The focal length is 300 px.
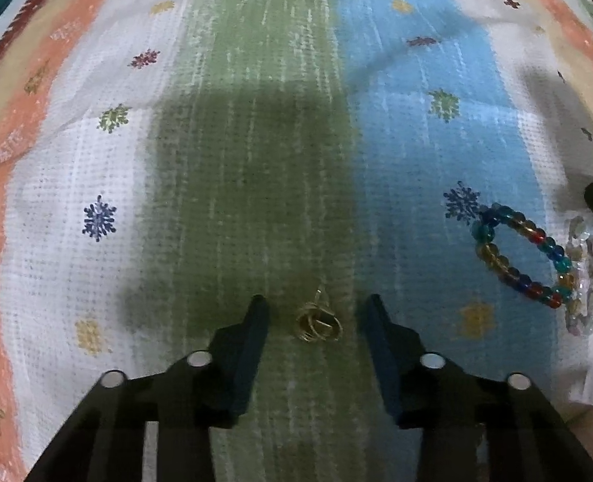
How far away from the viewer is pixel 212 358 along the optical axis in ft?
0.262

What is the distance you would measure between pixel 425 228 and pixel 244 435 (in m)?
0.124

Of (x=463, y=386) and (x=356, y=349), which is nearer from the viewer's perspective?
(x=463, y=386)

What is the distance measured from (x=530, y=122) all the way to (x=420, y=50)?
8.8cm

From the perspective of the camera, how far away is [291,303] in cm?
12.3

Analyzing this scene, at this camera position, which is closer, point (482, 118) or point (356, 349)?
point (356, 349)

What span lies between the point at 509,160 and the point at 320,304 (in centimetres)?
13.4

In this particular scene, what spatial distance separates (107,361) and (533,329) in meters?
0.214

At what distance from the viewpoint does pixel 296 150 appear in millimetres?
139

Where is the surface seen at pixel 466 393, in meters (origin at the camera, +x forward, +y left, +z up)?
(0.059, -0.042, -0.039)

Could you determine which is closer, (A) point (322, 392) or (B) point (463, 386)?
(B) point (463, 386)

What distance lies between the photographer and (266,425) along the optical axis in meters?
0.108

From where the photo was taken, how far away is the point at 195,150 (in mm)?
138

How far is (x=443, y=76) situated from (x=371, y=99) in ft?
0.182

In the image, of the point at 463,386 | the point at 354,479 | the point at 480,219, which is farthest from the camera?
the point at 480,219

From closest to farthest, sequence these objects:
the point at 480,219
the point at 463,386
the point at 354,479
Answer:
the point at 463,386 < the point at 354,479 < the point at 480,219

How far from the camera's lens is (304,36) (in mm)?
158

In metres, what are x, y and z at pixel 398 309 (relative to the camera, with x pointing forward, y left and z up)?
(0.123, -0.044, -0.030)

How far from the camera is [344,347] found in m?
0.118

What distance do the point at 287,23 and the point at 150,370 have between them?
214 millimetres

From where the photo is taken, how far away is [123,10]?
0.564 feet

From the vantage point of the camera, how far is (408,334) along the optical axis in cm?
8.8

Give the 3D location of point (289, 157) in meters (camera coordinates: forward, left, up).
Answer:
(0.139, 0.004, 0.039)
